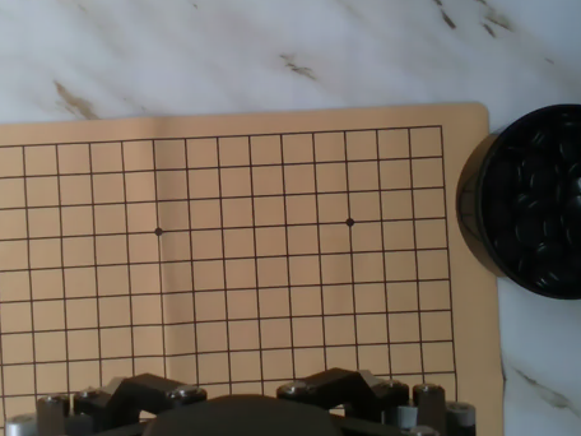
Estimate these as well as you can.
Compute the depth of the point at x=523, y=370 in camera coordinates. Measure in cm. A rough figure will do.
43
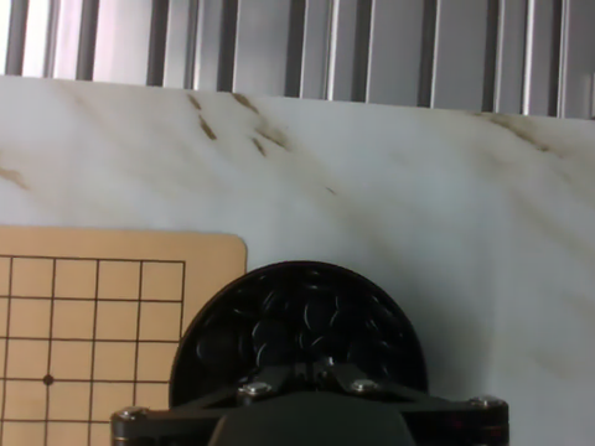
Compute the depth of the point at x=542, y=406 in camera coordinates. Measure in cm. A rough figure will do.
32
